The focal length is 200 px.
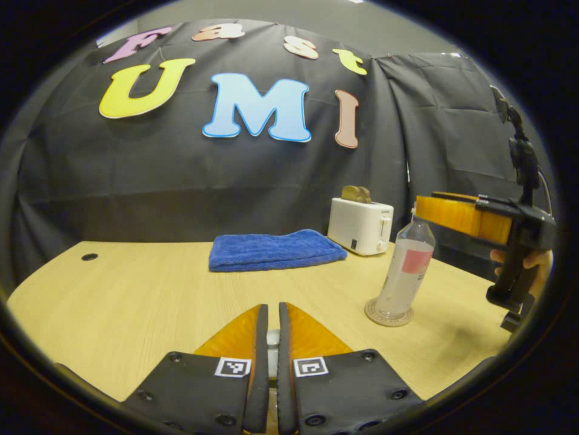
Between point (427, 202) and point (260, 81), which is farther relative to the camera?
point (260, 81)

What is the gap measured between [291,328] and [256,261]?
35.1 centimetres

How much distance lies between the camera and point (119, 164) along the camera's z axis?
0.41 metres

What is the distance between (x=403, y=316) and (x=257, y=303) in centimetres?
26.2

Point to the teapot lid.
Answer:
(272, 338)

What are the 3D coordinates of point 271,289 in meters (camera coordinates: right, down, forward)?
(-0.033, 0.161, 0.354)

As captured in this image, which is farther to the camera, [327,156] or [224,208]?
[327,156]

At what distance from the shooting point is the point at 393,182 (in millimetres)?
824

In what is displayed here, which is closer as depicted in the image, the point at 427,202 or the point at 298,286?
the point at 427,202

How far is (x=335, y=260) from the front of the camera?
516 millimetres

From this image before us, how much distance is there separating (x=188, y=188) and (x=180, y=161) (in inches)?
3.96

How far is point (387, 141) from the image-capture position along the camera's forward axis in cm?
78.4

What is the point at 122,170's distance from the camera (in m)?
0.42

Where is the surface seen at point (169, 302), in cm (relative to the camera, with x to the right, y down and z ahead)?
(-20.3, 16.7, 25.3)

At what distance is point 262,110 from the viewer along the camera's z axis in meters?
0.57

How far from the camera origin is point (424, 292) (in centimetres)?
32.7

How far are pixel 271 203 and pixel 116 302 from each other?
1.823 ft

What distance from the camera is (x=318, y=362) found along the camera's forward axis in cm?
6.1
